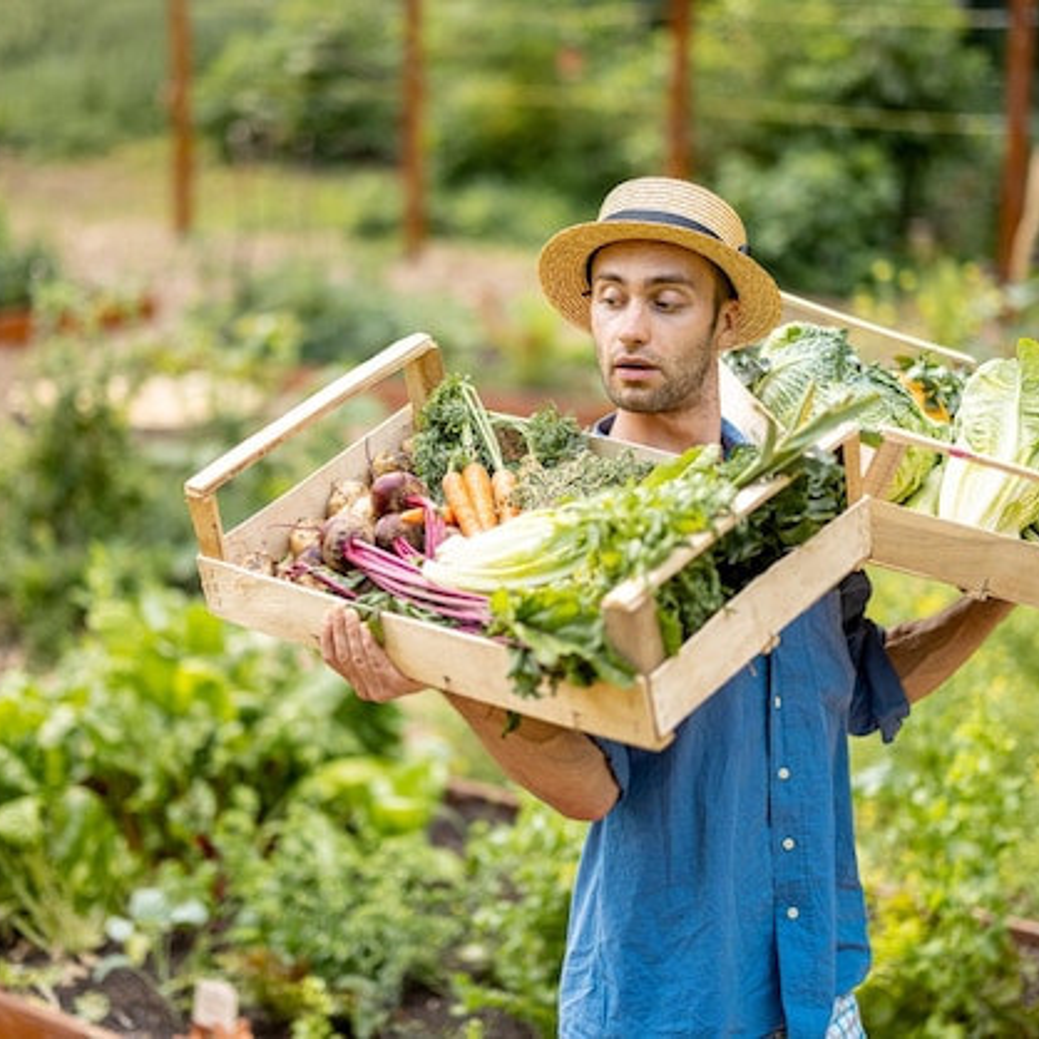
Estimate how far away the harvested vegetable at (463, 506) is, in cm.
277.1
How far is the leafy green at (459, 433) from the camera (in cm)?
293.0
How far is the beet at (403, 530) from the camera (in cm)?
276.0
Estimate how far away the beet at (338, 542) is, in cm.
275.4
